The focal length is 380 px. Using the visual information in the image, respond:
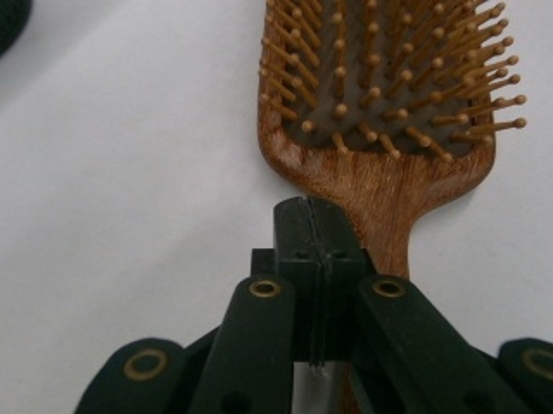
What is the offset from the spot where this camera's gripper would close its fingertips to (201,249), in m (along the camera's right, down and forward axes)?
(-0.032, 0.006, 0.010)

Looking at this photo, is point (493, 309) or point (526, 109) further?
point (526, 109)

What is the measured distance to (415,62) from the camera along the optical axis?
4.83 inches

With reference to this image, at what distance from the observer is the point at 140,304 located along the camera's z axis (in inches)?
4.59

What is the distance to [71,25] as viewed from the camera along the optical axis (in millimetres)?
154

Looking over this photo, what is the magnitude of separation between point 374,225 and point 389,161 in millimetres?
23

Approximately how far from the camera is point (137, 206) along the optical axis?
5.04 inches

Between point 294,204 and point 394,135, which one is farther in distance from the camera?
point 394,135

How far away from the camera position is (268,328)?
0.060m

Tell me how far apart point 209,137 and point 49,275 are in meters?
0.071

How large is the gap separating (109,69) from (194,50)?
0.034 meters

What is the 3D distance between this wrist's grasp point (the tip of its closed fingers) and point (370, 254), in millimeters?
23

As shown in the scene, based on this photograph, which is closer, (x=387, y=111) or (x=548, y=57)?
(x=387, y=111)

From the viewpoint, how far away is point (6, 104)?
0.139m

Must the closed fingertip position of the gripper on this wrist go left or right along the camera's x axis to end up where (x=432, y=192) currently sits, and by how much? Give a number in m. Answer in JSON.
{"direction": "right", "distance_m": 0.044}

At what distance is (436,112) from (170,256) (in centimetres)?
9.9

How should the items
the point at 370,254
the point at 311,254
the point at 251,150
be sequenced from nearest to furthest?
the point at 311,254 → the point at 370,254 → the point at 251,150

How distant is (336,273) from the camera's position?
74 mm

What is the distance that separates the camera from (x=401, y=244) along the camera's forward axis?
0.116m

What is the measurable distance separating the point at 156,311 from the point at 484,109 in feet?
0.408

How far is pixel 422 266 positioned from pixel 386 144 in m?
0.043

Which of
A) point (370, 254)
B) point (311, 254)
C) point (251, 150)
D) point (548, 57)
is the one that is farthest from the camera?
point (548, 57)

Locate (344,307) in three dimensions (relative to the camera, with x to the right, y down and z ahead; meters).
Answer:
(0.014, 0.020, 0.076)

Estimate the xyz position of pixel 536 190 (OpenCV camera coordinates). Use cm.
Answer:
(9.5, -0.6, 13.9)

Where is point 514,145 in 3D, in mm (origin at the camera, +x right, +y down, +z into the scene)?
(90, -23, 145)

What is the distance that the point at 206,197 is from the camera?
0.428 feet

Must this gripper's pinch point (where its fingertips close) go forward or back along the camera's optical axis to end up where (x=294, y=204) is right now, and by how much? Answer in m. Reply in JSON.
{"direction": "back", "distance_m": 0.020}
